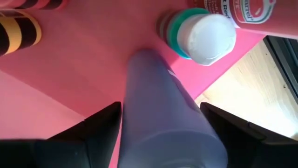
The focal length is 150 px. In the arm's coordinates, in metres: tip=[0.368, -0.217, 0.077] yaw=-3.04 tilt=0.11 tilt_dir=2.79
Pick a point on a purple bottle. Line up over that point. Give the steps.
Purple bottle: at (162, 116)
Going straight down, the gripper lands at: (150, 69)
Error right in the picture ≈ -0.008 m, ignoring height (the point only appears right of the landing spot because of the viewpoint)
Error up in the picture ≈ 0.021 m, ignoring height (the point only appears below the landing spot because of the viewpoint)
Picture right, in the arm's axes = (cos(yaw), sin(yaw)) = (cos(-3.04), sin(-3.04)) = (-0.995, -0.101)
Picture up, in the arm's axes = (-sin(yaw), cos(yaw)) = (0.101, -0.995)
Move = error right × picture right + error up × picture up = -0.008 × (-0.995, -0.101) + 0.021 × (0.101, -0.995) = (0.010, -0.020) m
New position = tip + move = (0.368, -0.217) + (0.010, -0.020) = (0.378, -0.237) m
Length of the move = √(0.010² + (-0.020)²) = 0.022 m
Lined up before moving (within 0.02 m)? 0.022 ≥ 0.02, so no
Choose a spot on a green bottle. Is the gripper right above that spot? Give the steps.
Green bottle: at (200, 34)
Going straight down, the gripper lands at: (150, 69)
Error right in the picture ≈ 0.015 m
Error up in the picture ≈ 0.053 m
Picture right, in the arm's axes = (cos(yaw), sin(yaw)) = (cos(-3.04), sin(-3.04)) = (-0.995, -0.101)
Picture up, in the arm's axes = (-sin(yaw), cos(yaw)) = (0.101, -0.995)
Move = error right × picture right + error up × picture up = 0.015 × (-0.995, -0.101) + 0.053 × (0.101, -0.995) = (-0.010, -0.054) m
New position = tip + move = (0.368, -0.217) + (-0.010, -0.054) = (0.358, -0.271) m
Length of the move = √((-0.010)² + (-0.054)²) = 0.055 m
Lined up (within 0.02 m)? 0.055 ≥ 0.02, so no
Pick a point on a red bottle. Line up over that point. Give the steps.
Red bottle: at (242, 13)
Going straight down, the gripper lands at: (150, 69)
Error right in the picture ≈ 0.044 m
Error up in the picture ≈ 0.063 m
Picture right, in the arm's axes = (cos(yaw), sin(yaw)) = (cos(-3.04), sin(-3.04)) = (-0.995, -0.101)
Picture up, in the arm's axes = (-sin(yaw), cos(yaw)) = (0.101, -0.995)
Move = error right × picture right + error up × picture up = 0.044 × (-0.995, -0.101) + 0.063 × (0.101, -0.995) = (-0.037, -0.067) m
New position = tip + move = (0.368, -0.217) + (-0.037, -0.067) = (0.331, -0.284) m
Length of the move = √((-0.037)² + (-0.067)²) = 0.077 m
Lined up before moving (within 0.02 m)? 0.077 ≥ 0.02, so no
